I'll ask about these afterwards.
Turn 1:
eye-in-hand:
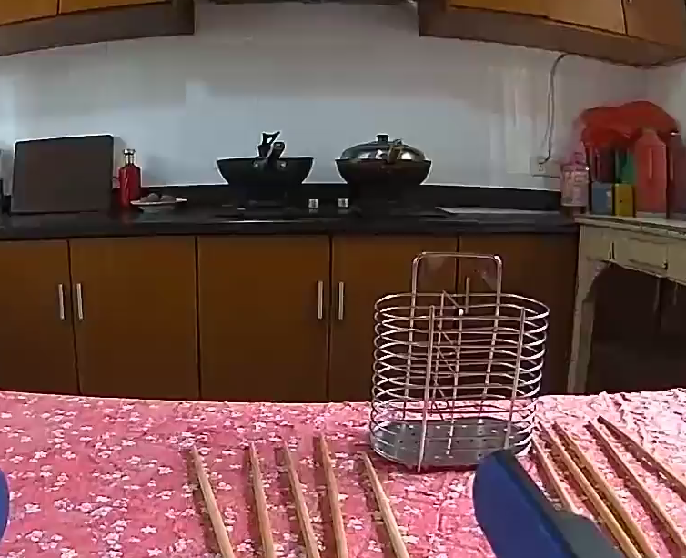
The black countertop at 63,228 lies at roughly 1.47 m from the camera.
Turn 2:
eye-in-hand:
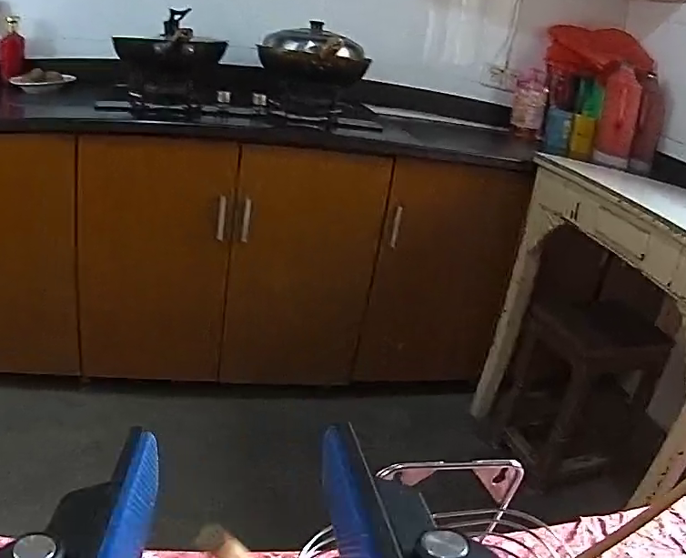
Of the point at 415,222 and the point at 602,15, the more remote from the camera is the point at 602,15.
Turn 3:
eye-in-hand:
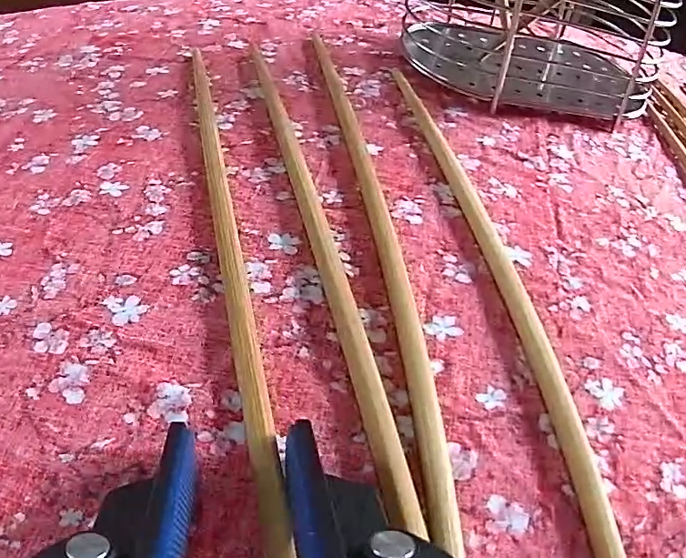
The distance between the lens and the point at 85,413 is 0.13 m.
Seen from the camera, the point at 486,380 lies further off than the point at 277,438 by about 0.02 m.
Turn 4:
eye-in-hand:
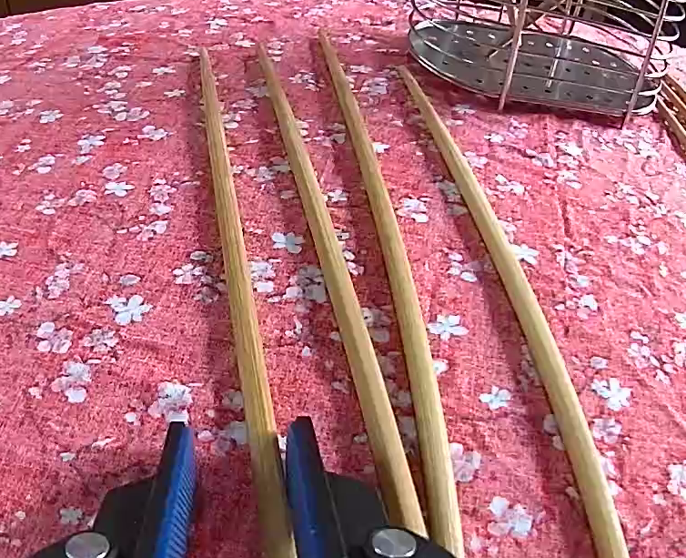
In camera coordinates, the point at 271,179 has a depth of 0.20 m.
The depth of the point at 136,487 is 0.09 m.
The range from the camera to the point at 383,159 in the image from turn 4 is 0.21 m.
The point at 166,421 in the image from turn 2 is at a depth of 1.37 m.
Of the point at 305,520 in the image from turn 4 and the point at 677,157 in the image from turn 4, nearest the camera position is the point at 305,520 in the image from turn 4.
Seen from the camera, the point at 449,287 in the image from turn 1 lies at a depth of 1.63 m.
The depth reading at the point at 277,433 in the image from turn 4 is 0.13 m.
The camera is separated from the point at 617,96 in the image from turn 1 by 2.21 m.
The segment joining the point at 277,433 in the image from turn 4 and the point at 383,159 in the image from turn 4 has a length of 0.12 m.
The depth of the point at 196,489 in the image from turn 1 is 0.39 m.
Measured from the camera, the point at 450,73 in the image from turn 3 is 0.25 m away.
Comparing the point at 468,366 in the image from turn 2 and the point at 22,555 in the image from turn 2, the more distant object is the point at 468,366 in the image from turn 2.
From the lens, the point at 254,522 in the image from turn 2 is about 1.13 m away.
